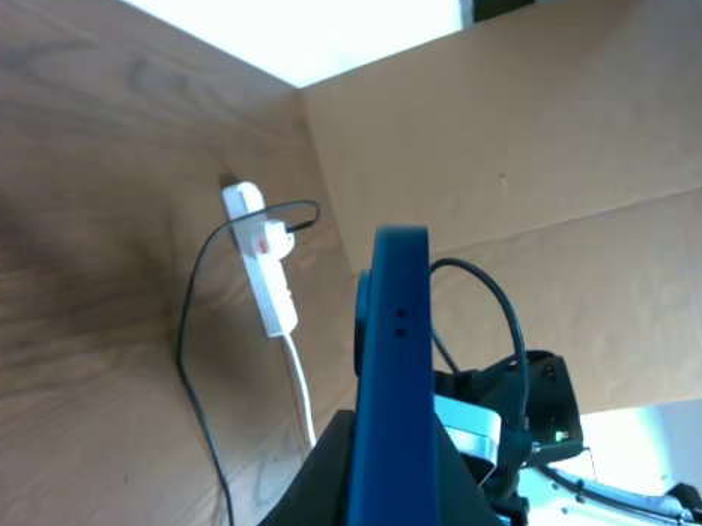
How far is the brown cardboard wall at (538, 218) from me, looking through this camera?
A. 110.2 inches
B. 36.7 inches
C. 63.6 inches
B
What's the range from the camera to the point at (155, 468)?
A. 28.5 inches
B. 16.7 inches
B
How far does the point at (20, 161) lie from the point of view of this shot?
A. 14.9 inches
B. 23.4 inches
A
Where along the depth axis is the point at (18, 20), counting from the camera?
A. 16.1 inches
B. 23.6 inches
A
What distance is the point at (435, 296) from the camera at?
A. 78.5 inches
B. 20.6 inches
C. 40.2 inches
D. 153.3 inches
C
